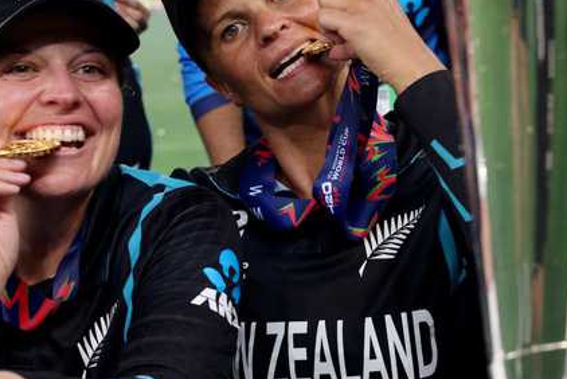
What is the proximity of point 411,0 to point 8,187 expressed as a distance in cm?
137

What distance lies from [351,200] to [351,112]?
11 centimetres

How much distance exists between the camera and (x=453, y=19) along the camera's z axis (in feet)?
1.66

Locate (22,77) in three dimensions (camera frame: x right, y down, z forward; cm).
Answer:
(-31, -13, 170)

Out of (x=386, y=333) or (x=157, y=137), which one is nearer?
(x=386, y=333)

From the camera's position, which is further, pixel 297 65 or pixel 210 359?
pixel 297 65

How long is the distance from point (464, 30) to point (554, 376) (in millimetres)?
142

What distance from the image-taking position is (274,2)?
1836 mm

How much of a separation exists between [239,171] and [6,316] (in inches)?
14.3

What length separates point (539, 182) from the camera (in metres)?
0.51

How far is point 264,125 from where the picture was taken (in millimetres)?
1891

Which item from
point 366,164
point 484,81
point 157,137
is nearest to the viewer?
point 484,81

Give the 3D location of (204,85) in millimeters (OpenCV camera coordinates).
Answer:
(-159, -212, 2870)

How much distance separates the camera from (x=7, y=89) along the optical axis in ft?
5.55

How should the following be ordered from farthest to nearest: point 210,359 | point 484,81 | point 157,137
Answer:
point 157,137 → point 210,359 → point 484,81

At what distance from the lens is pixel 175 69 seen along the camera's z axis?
14645mm

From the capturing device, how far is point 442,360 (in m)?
1.77

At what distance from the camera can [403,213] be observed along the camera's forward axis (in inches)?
70.8

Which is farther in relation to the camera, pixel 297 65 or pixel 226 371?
pixel 297 65

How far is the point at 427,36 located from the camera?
8.92 ft

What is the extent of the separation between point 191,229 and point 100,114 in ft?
0.61

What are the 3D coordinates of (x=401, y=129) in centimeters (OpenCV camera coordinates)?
(16, -8, 189)

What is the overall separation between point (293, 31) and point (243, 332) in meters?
0.39
